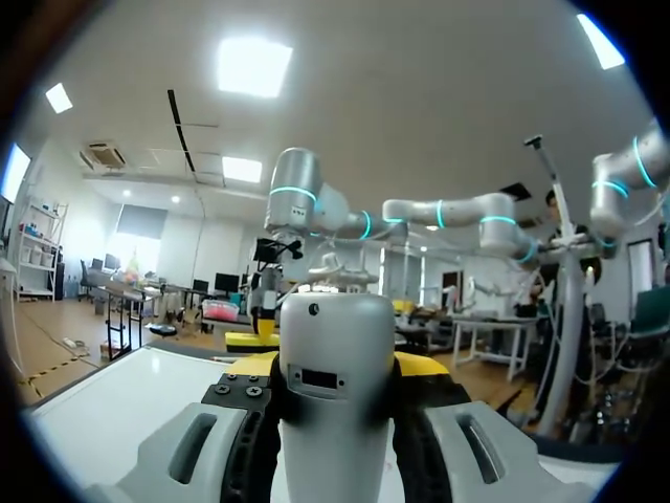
The probe seen at column 337, row 356 lies at roughly 7.3 centimeters from the camera.
The spot at pixel column 300, row 350 lies at roughly 7.6 centimeters from the camera.
The spot at pixel column 211, row 377 lies at roughly 34.9 centimeters from the camera.
The spot at pixel column 263, row 276 lies at roughly 37.5 centimeters from the camera.
